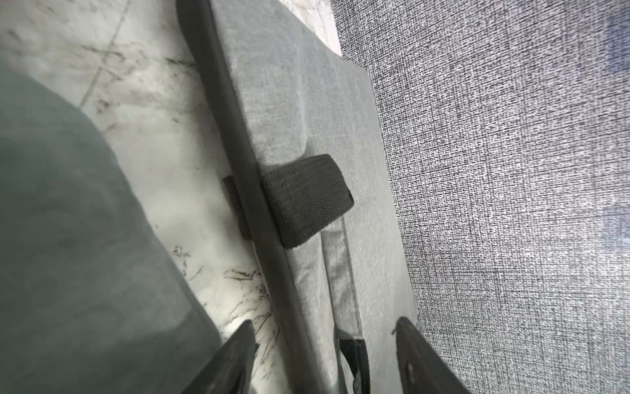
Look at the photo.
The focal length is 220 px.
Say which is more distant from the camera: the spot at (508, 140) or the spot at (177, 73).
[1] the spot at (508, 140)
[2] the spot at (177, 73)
1
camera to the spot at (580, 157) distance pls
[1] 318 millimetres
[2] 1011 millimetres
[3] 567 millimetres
1
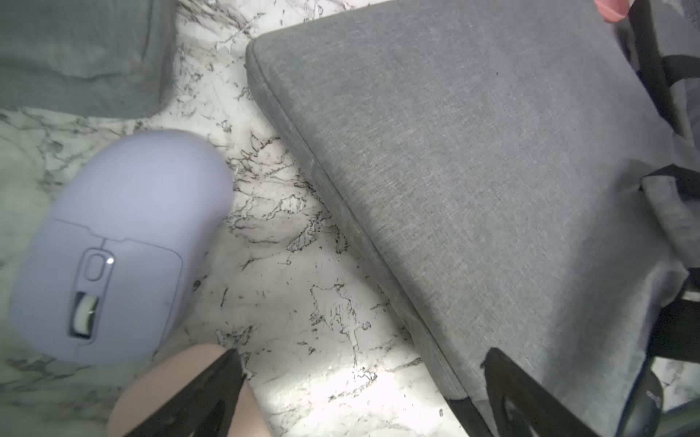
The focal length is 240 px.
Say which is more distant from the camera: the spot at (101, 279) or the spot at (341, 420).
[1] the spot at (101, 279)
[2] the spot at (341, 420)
2
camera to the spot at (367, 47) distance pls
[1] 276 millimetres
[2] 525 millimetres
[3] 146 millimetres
3
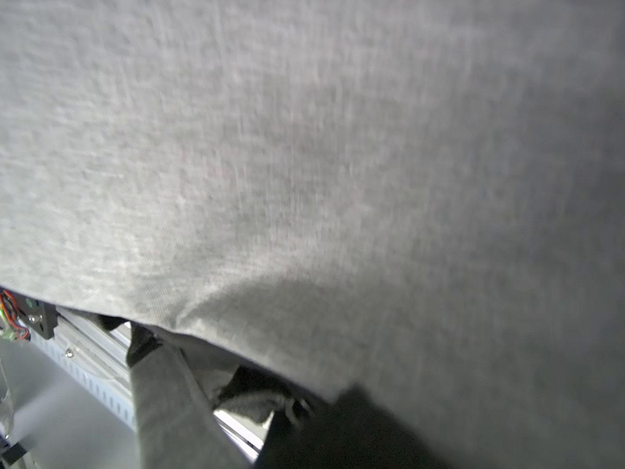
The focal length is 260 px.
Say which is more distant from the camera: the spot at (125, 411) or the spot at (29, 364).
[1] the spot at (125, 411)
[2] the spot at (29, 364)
2
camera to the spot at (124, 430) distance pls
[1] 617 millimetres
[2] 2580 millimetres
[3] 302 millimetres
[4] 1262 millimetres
3
